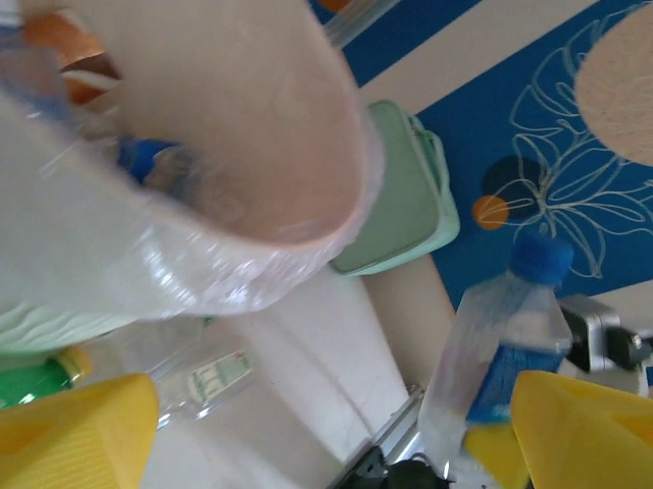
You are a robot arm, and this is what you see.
<question>Is the blue cap seen at <541, 259> leftward or rightward of the gripper?
Options: right | left</question>
<answer>right</answer>
<question>Does the green bottle seen at <26, 384> lie left or right of the jaws?
Options: right | left</question>
<answer>left</answer>
<question>How far ahead of the fingertips, along the approach axis, is the blue cap seen at <541, 259>?
Options: 12.2 centimeters | 7.3 centimeters</question>
<answer>12.2 centimeters</answer>
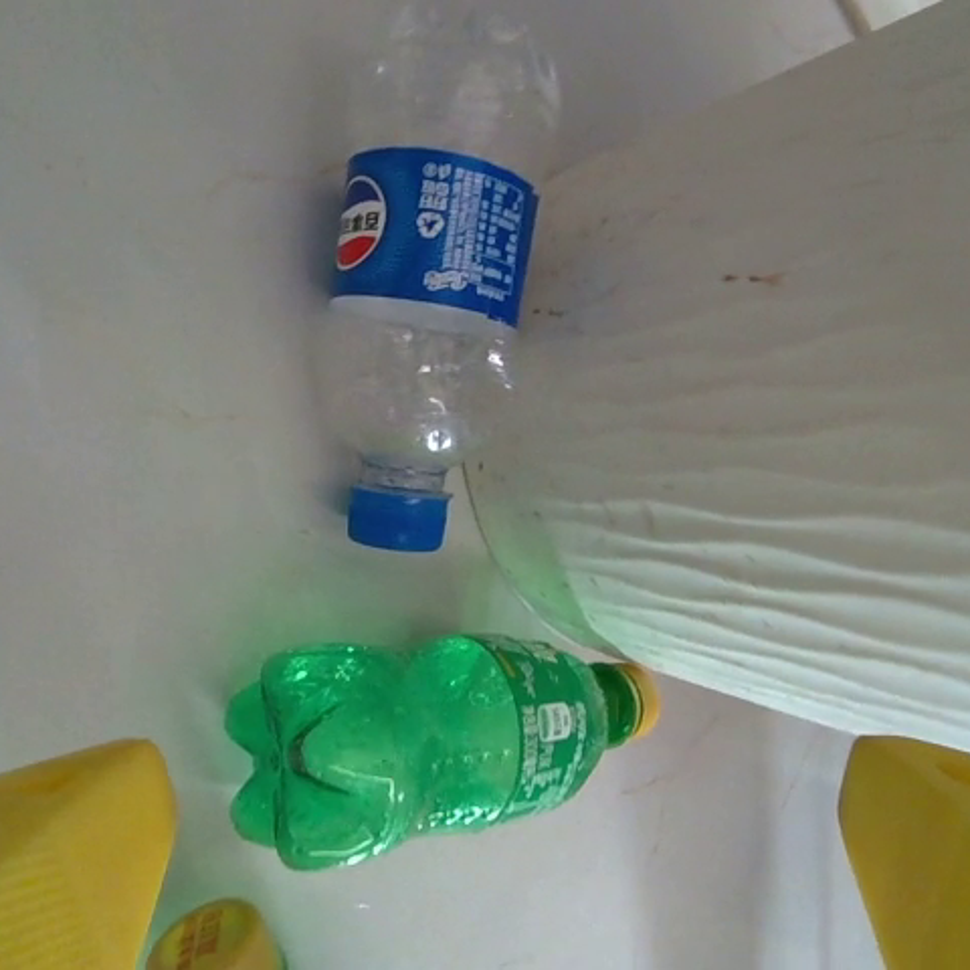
<question>Is the green bottle seen at <380, 748> leftward or rightward of the gripper?
Options: left | right</question>
<answer>left</answer>
<question>How far ahead of the fingertips, along the approach axis, is the green bottle seen at <380, 748>?
Options: 8.7 centimeters | 4.6 centimeters</question>
<answer>8.7 centimeters</answer>
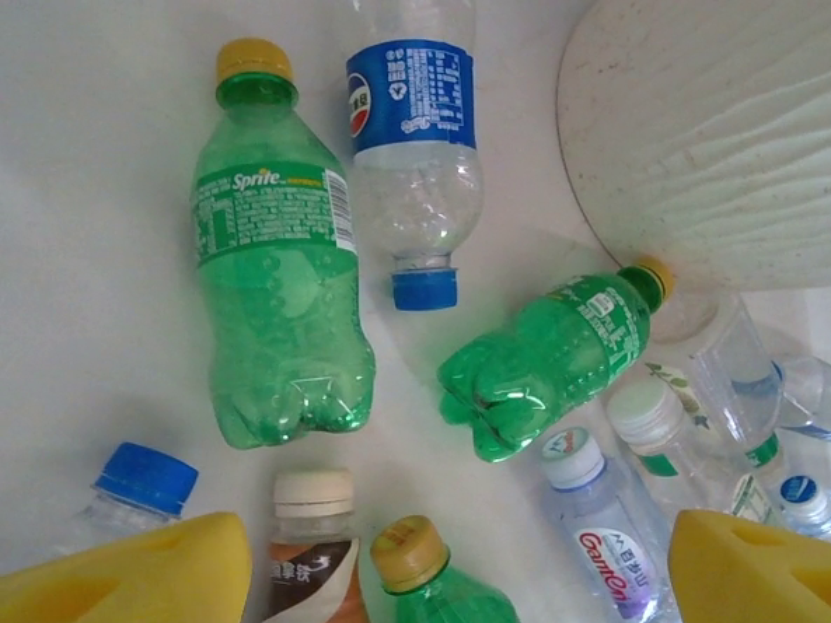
<question>Is the green Sprite bottle seen at <278, 262> leftward or rightward of the gripper?
Options: left | right</question>
<answer>left</answer>
<question>How far ahead of the fingertips, along the approach axis, is the green Sprite bottle seen at <278, 262>?
Options: 2.8 centimeters | 5.6 centimeters | 22.9 centimeters | 11.3 centimeters</question>
<answer>11.3 centimeters</answer>
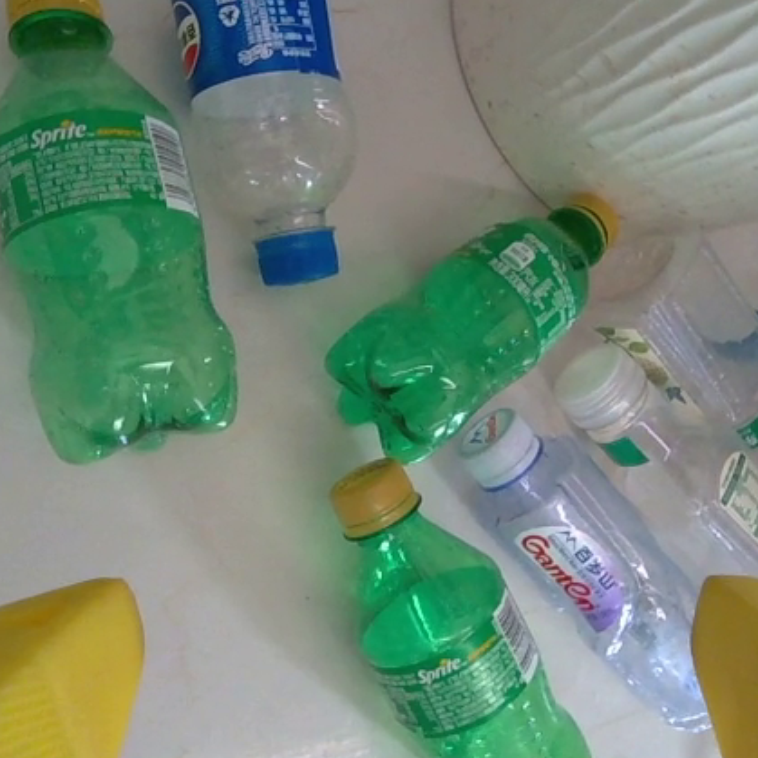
<question>Is the blue cap seen at <304, 255> leftward or rightward of the gripper?
Options: right | left</question>
<answer>left</answer>
<question>How far ahead of the fingertips, along the approach axis, is the green bottle seen at <132, 364>?
Options: 2.3 centimeters | 24.3 centimeters | 11.1 centimeters | 5.1 centimeters</question>
<answer>11.1 centimeters</answer>
